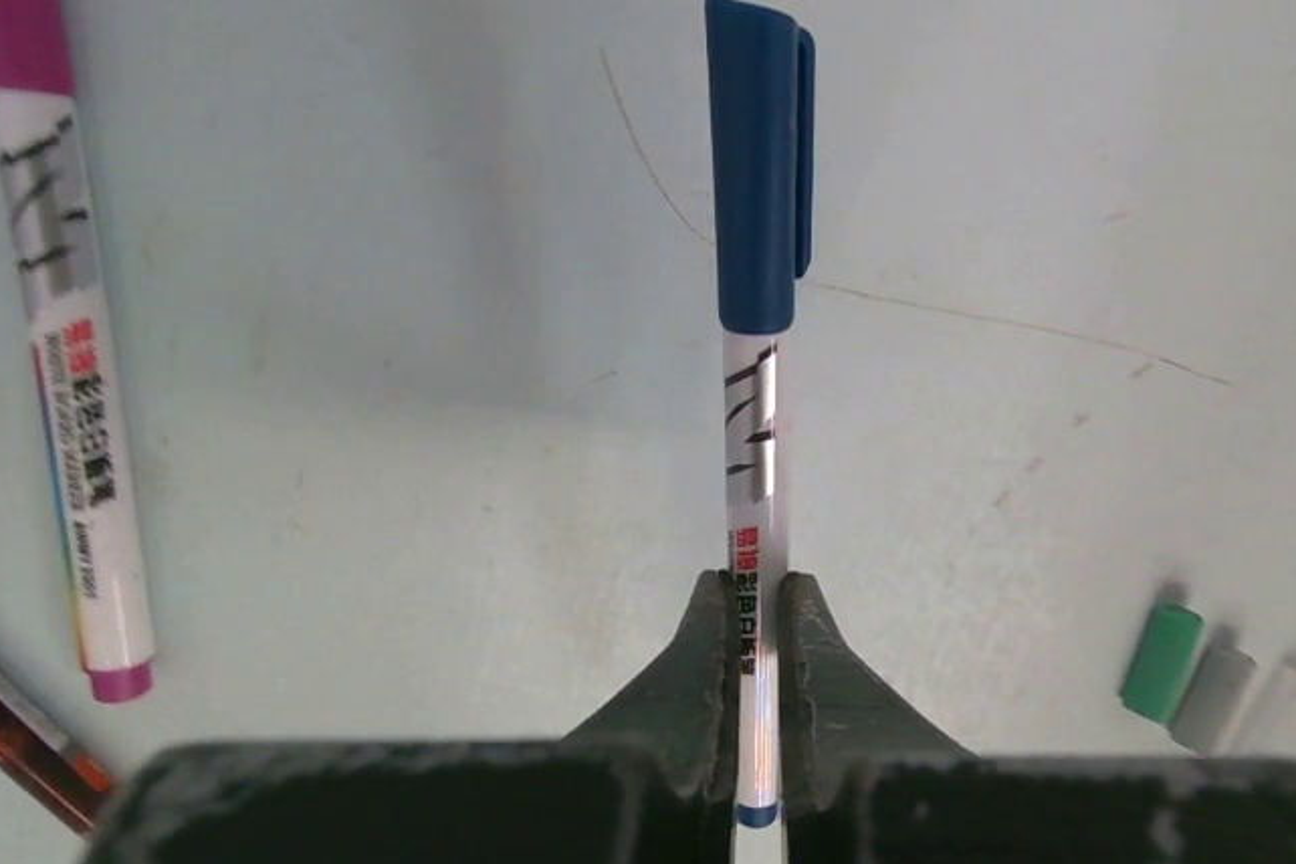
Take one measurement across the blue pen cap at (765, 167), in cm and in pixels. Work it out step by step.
Physical size ~ 1.4 cm
Edges: (713, 167), (812, 167)
Size in the image = 812 - 713 = 99 px
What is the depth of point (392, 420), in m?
0.16
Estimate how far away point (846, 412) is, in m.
0.19
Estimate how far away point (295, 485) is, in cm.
15.8
